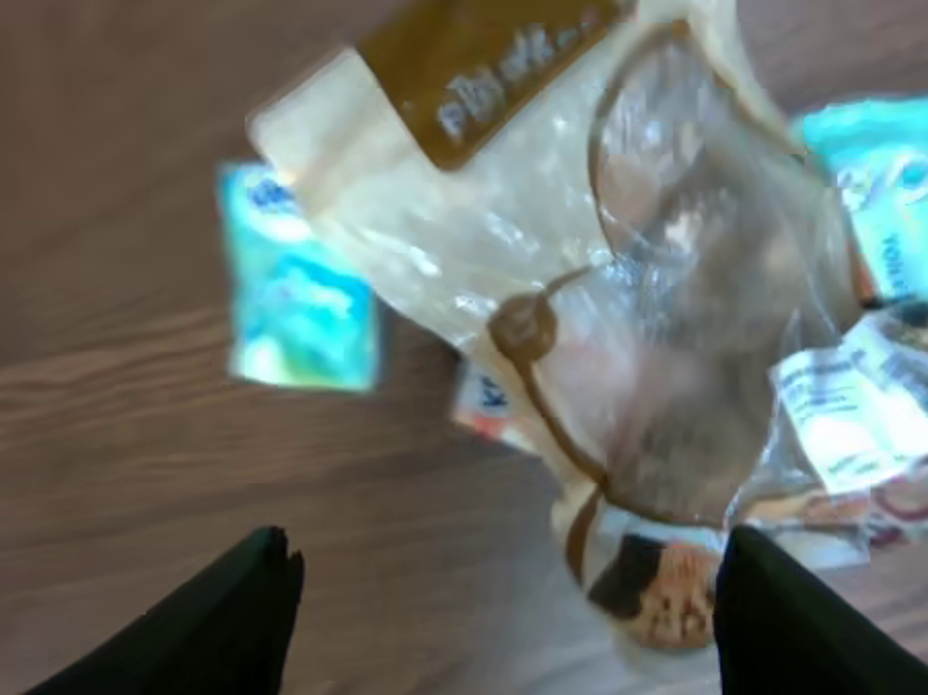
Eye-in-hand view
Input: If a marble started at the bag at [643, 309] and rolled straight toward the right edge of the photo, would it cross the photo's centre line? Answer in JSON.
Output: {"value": "no"}
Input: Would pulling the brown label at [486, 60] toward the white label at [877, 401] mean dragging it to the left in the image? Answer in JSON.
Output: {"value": "no"}
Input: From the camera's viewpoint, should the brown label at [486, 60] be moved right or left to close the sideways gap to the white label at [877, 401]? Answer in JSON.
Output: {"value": "right"}
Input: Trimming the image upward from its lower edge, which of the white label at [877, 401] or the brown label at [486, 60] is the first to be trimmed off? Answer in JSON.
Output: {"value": "the white label"}
